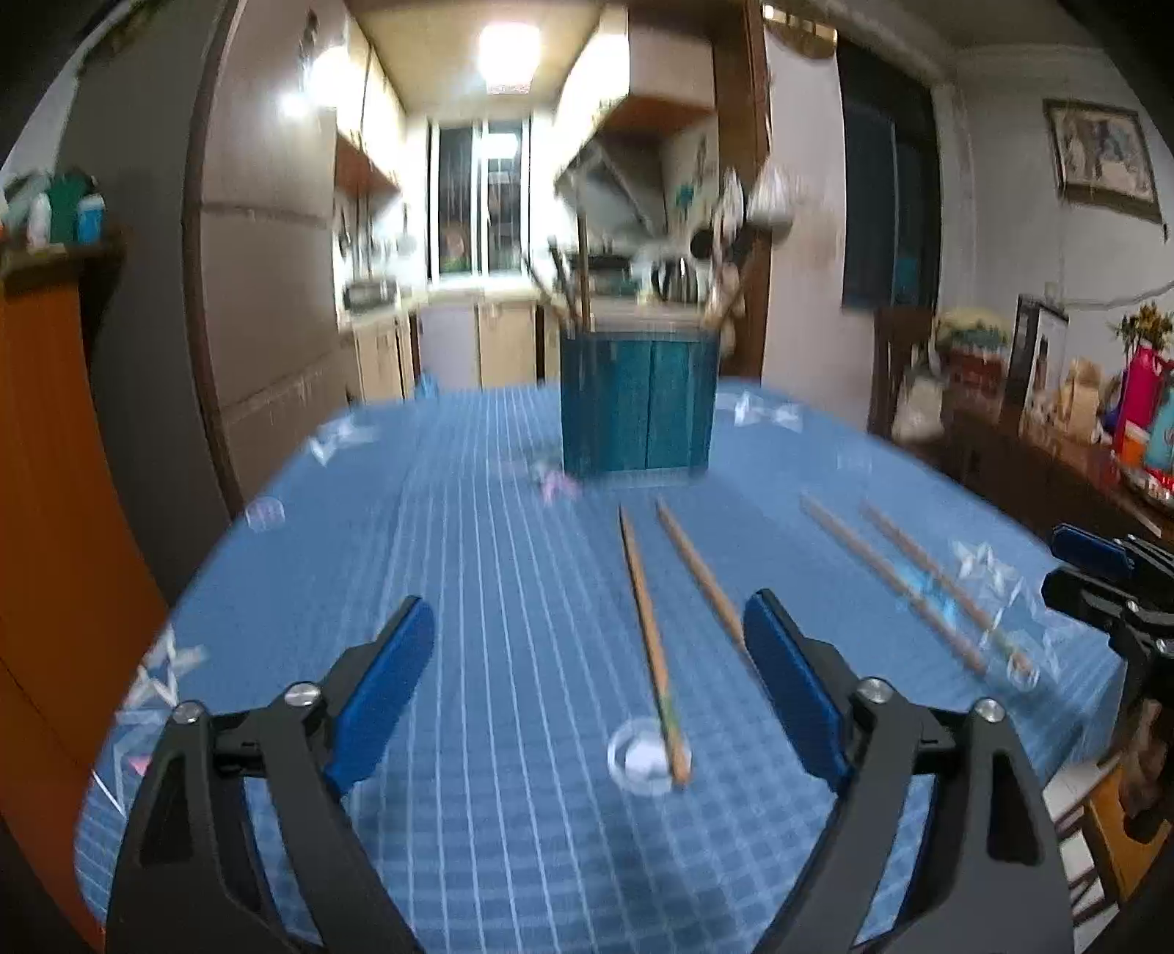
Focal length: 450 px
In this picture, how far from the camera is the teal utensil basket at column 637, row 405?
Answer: 15.1 in
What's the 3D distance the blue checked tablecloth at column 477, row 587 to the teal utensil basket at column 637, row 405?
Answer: 8.1 in
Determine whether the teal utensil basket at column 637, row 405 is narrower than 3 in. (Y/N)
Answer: N
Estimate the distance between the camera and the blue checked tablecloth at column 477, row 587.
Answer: 11.0 in
